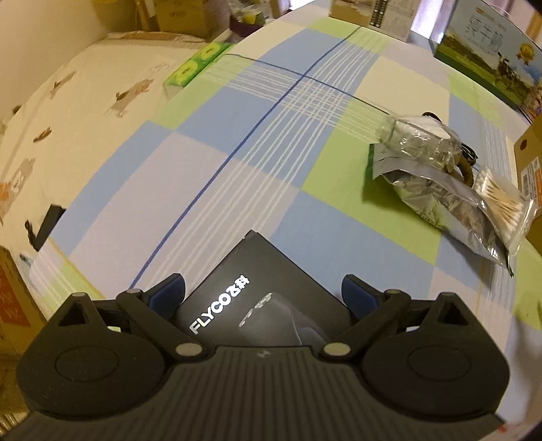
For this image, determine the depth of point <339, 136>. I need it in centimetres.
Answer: 25.8 centimetres
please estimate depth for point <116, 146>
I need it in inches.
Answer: 23.5 inches
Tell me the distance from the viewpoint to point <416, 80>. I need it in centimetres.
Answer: 32.8 centimetres
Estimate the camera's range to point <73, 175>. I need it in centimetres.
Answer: 56.5 centimetres
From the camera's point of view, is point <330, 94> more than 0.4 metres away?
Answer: No
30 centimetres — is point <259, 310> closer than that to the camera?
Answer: Yes
